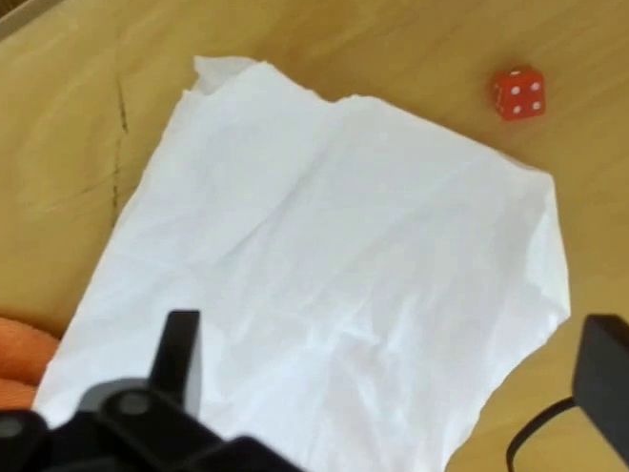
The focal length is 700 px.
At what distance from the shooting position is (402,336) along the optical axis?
31.8 cm

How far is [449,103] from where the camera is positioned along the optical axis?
28.3 cm

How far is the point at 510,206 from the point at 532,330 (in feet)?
0.18

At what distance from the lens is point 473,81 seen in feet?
0.92

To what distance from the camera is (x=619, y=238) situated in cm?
30.8

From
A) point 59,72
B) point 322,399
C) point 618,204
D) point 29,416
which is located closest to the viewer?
point 29,416

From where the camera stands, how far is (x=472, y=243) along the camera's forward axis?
302 millimetres

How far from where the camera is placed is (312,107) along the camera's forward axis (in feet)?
0.90

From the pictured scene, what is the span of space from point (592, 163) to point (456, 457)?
0.533ft

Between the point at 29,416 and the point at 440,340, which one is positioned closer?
the point at 29,416

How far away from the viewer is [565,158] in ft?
0.96

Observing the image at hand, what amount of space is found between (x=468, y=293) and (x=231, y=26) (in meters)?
0.15

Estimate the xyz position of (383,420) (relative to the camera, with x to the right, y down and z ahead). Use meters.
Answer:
(0.032, 0.087, 0.331)

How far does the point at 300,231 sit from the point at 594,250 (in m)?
0.13

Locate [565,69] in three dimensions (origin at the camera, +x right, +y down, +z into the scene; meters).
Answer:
(0.095, -0.063, 0.278)

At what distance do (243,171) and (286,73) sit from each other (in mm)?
42

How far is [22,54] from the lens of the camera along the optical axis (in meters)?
0.27

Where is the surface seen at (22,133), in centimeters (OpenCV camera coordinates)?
(-12.2, -4.3, 28.6)

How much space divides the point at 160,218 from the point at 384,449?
0.504 ft

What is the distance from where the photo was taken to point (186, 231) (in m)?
0.30

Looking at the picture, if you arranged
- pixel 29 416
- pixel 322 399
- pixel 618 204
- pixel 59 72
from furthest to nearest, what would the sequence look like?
1. pixel 322 399
2. pixel 618 204
3. pixel 59 72
4. pixel 29 416

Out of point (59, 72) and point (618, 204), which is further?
point (618, 204)
